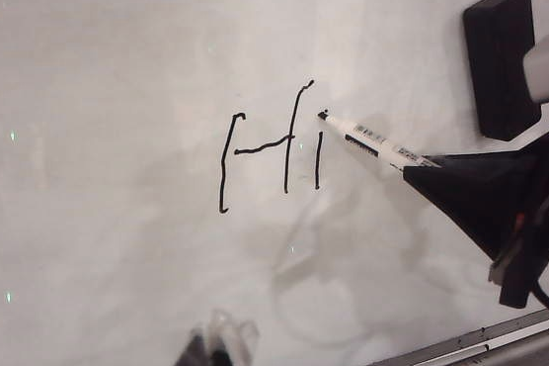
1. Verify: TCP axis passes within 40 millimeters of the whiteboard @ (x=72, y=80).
no
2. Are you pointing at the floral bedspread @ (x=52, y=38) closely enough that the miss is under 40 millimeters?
I don't see the floral bedspread anywhere in the frame.
